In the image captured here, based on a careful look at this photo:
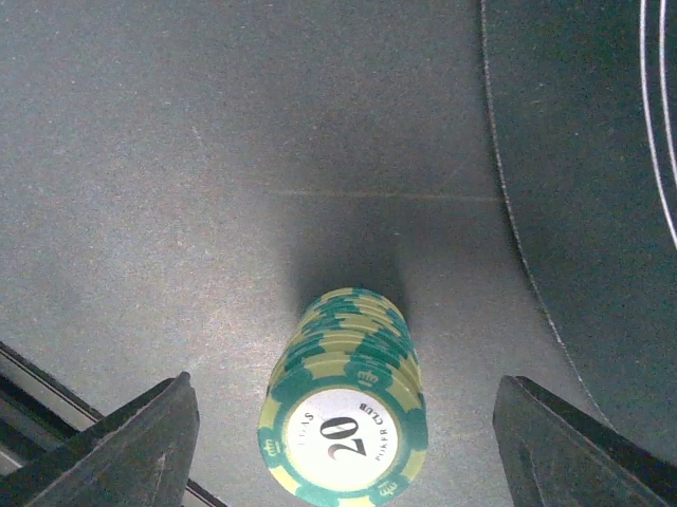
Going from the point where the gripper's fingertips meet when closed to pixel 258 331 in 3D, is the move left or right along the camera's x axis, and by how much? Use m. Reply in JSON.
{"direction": "left", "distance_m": 0.030}

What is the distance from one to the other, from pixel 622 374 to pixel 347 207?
11.0cm

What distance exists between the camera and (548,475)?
75 mm

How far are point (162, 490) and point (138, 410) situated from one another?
0.02 meters

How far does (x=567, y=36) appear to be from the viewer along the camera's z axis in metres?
0.12

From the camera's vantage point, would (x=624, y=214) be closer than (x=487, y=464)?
Yes

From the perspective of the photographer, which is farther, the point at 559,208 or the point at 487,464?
the point at 487,464

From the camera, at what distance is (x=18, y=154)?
0.460 feet

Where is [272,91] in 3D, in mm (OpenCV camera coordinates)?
(-20, -52, 131)

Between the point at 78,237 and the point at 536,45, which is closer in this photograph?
the point at 536,45

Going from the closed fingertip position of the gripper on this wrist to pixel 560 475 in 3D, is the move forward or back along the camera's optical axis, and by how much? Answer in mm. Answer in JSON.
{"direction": "back", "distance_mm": 26}

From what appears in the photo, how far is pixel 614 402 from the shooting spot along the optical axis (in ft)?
0.47

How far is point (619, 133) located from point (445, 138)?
5.2 centimetres

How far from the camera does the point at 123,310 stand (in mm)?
149

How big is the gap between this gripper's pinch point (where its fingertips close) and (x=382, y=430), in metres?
0.01

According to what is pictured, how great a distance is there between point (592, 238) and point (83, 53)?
0.574ft

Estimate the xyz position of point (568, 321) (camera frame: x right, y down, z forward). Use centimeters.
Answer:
(7.9, 2.2, 13.8)

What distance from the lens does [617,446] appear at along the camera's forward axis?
60 millimetres

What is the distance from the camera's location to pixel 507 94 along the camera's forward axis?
0.412 ft

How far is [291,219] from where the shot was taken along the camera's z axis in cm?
13.9

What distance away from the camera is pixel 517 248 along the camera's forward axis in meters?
0.14

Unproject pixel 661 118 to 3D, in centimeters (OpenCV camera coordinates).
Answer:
(9.9, -4.1, 12.4)

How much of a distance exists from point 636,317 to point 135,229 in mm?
172

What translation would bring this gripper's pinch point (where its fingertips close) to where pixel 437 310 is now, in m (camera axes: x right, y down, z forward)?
(0.032, -0.014, 0.046)

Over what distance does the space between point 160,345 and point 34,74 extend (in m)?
0.10
